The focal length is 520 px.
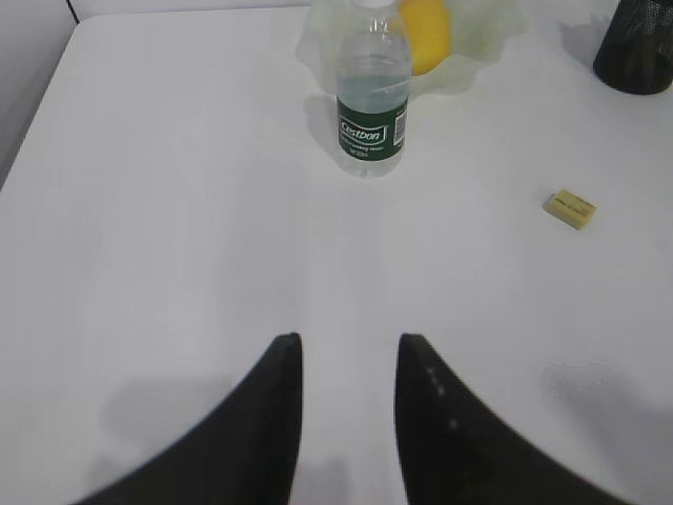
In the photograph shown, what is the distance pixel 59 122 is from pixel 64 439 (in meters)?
0.321

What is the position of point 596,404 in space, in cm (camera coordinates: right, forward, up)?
(17.1, 34.4, -11.3)

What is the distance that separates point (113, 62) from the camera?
1.903ft

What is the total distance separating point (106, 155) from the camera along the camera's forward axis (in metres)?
0.492

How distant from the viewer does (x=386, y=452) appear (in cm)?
32.8

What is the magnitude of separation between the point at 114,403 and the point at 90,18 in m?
0.494

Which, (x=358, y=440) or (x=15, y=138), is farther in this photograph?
(x=15, y=138)

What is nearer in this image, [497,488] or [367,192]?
[497,488]

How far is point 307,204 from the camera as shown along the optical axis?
1.481 feet

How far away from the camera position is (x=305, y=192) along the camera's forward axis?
1.510 ft

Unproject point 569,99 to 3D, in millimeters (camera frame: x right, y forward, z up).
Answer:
(234, 525, 134)

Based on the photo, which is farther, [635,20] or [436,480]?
[635,20]

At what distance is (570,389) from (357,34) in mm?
286

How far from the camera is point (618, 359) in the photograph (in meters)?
0.362

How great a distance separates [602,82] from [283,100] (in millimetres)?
330

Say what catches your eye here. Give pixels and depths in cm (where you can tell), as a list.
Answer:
- water bottle (371, 101)
- mango (426, 35): 50.9 cm

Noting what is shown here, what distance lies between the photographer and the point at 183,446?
7.4cm

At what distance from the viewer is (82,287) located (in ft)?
1.331
